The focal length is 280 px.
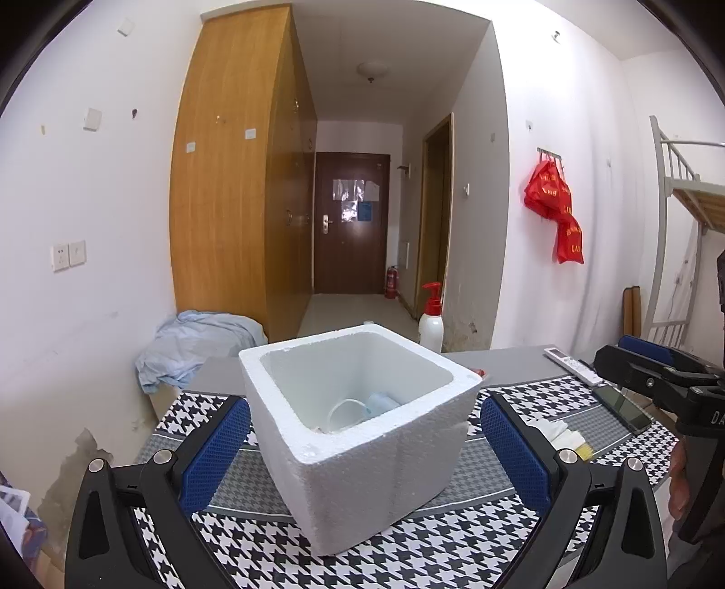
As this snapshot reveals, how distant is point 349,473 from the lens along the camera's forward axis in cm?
16.1

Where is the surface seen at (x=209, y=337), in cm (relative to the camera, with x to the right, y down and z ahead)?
(-74.9, 10.6, 119.9)

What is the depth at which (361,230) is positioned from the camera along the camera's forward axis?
12.514 feet

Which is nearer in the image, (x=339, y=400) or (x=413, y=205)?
(x=339, y=400)

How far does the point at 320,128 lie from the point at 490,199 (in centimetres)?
301.2

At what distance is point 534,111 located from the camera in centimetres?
107.6

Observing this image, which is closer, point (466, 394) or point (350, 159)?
point (466, 394)

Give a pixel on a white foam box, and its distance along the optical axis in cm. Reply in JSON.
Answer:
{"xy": [363, 435], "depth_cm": 16.7}

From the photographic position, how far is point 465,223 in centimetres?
181.5

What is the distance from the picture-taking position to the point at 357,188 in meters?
3.61

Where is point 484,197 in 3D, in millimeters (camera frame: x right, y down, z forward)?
(745, -733, 1518)

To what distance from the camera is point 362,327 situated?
0.35 metres

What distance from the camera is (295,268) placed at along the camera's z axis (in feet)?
7.79

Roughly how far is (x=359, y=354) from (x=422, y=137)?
10.027ft

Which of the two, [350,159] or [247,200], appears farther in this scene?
[350,159]

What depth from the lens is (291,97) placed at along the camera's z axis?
1.47 meters

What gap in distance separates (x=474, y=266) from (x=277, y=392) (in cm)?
175.3

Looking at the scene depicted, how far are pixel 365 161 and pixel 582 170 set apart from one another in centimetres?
295.0
